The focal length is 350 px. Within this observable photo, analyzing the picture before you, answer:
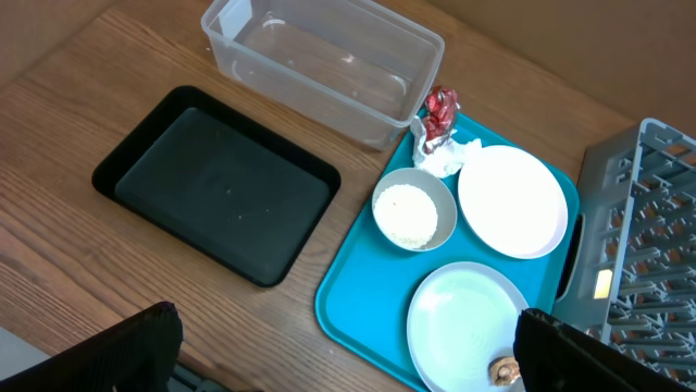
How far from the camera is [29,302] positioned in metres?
0.402

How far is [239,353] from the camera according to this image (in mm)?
423

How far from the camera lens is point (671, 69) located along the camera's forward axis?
1.929 ft

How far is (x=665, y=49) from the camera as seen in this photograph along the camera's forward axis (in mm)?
571

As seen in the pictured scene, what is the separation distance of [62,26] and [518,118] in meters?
0.746

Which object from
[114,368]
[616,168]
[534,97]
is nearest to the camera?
[114,368]

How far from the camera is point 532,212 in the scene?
1.840ft

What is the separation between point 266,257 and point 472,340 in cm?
29.7

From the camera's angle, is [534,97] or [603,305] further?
[534,97]

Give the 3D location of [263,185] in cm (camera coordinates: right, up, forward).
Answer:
(-12.1, 1.6, 50.0)

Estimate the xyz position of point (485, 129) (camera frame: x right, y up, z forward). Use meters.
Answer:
(0.229, 0.114, 0.593)

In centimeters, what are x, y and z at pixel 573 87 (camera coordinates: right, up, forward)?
(44.4, 21.6, 69.3)

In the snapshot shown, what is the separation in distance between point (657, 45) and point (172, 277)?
812 mm

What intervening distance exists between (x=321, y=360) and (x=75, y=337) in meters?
0.283

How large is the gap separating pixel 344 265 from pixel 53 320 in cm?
34.4

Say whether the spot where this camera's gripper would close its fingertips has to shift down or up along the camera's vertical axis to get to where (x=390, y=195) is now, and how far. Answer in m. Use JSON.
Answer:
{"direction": "up", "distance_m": 0.036}

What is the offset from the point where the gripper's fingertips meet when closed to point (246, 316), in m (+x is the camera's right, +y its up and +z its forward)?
(-0.127, -0.115, 0.344)

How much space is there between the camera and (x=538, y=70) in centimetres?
69.2

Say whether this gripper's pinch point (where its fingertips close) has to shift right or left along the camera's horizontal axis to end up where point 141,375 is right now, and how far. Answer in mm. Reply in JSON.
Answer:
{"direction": "left", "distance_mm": 47}

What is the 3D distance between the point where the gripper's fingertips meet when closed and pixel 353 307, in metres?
0.385

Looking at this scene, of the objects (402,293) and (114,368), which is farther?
(402,293)

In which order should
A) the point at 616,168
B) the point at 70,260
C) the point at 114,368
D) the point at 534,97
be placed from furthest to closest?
the point at 534,97 → the point at 616,168 → the point at 70,260 → the point at 114,368

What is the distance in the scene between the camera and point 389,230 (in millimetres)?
497

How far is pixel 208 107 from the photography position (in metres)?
0.513

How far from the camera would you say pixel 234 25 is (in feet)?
1.768

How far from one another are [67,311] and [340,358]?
32.5 cm
